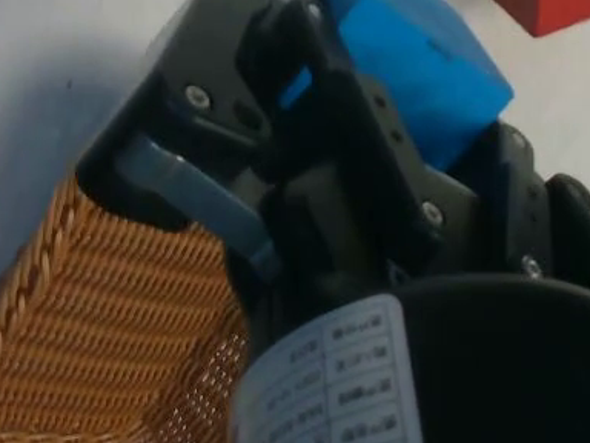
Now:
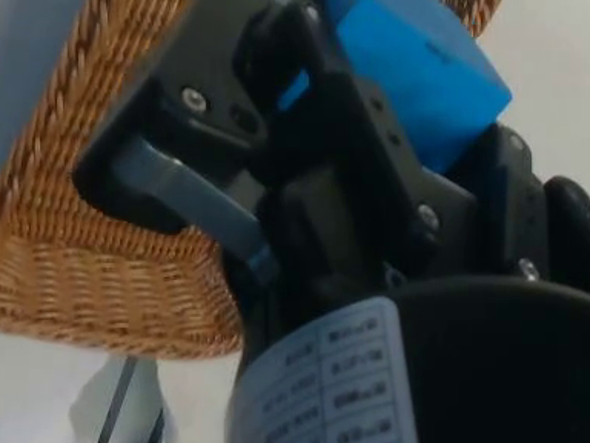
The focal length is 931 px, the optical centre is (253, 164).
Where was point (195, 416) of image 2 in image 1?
out of view
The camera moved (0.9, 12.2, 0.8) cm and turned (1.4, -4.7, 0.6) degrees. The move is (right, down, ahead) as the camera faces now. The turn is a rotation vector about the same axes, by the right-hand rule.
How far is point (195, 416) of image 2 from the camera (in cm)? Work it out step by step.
In image 1: out of view, so can't triangulate
Estimated depth ≈ 69.4 cm
